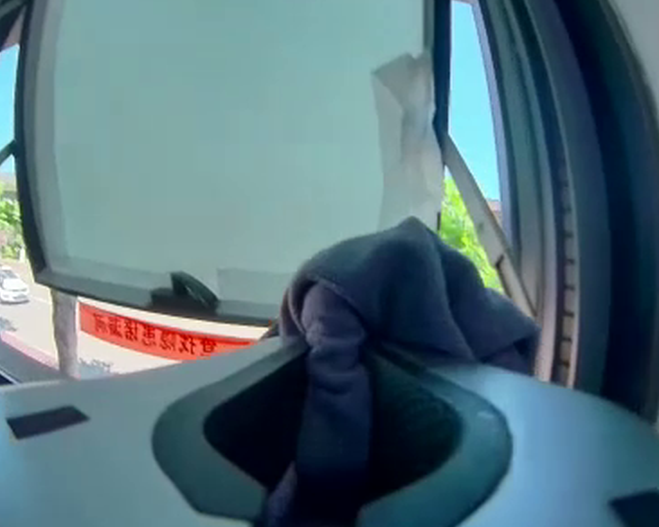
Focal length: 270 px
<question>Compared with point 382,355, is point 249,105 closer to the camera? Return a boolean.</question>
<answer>false</answer>
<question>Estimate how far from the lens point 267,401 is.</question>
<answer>approximately 8.3cm</answer>
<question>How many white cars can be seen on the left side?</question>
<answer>There is one white car.</answer>
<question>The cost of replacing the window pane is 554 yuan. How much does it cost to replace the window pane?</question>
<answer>554 yuan</answer>
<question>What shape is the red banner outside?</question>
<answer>It is a long, narrow strip.</answer>
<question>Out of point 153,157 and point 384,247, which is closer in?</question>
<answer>point 384,247</answer>
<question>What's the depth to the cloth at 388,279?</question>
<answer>approximately 8.9cm</answer>
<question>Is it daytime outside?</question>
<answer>Yes, it is bright daylight outside.</answer>
